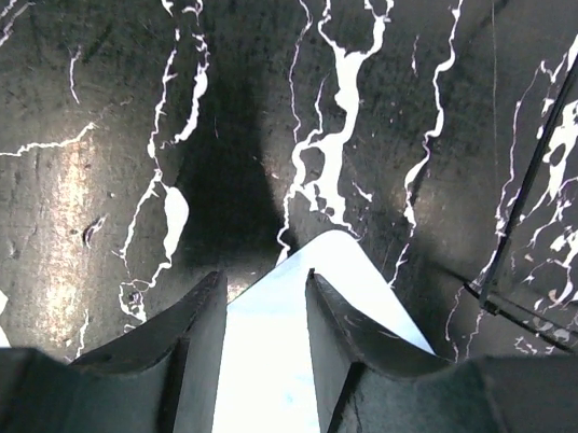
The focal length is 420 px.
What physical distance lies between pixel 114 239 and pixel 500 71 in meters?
0.157

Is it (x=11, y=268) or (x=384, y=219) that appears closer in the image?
(x=11, y=268)

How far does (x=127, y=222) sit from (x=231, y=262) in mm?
41

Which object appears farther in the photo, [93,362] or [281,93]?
[281,93]

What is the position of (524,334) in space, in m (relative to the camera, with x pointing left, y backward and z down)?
(-0.114, -0.205, 0.057)

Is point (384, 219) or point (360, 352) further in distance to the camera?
point (384, 219)

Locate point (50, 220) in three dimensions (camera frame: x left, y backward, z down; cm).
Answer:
(8.2, -14.1, 0.1)

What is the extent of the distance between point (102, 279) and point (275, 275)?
0.065 metres

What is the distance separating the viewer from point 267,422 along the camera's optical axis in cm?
18.6

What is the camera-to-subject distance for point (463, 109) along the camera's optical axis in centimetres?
16.4

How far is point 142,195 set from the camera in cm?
14.5

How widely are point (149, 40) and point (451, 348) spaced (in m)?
0.180

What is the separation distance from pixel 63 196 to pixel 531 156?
0.595ft

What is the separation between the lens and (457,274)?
186 millimetres

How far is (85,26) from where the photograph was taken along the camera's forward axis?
0.418 ft

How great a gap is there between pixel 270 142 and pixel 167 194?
0.041 m

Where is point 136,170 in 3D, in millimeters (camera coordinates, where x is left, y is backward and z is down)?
(53, -143, -16)

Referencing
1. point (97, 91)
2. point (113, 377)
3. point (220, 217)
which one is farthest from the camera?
point (220, 217)

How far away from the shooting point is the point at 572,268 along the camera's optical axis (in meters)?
0.200

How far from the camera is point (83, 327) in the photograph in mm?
154

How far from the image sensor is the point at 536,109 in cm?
17.1

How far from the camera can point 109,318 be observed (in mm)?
155

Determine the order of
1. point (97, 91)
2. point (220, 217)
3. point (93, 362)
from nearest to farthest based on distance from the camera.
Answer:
point (93, 362)
point (97, 91)
point (220, 217)
